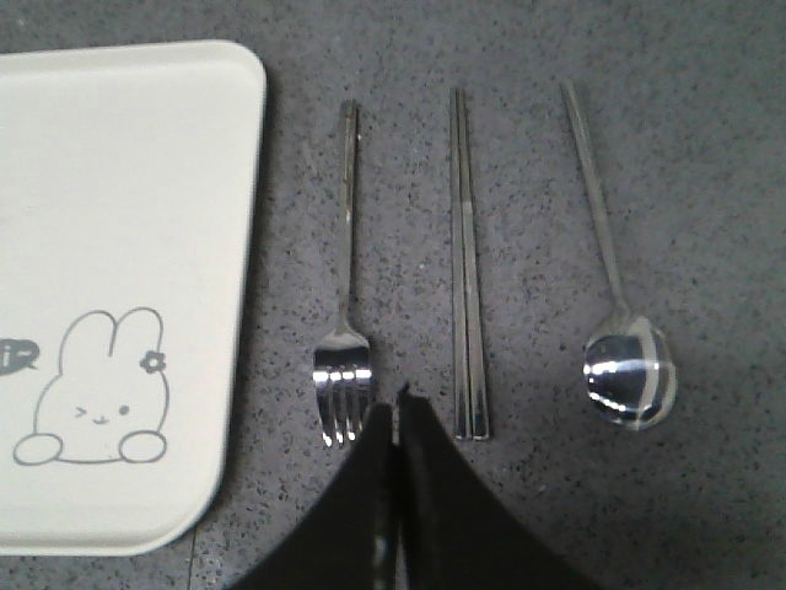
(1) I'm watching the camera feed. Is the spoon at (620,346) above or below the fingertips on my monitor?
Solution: above
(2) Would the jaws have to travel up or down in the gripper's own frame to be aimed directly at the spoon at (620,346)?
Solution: down
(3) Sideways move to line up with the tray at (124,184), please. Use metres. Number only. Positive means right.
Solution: -0.14
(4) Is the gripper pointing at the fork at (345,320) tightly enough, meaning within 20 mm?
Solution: no
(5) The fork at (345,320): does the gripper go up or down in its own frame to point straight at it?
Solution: down
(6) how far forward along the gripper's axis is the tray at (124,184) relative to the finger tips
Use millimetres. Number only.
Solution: 216
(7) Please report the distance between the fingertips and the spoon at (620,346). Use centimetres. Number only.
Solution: 17
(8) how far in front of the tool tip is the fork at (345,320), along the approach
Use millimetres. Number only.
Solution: 153
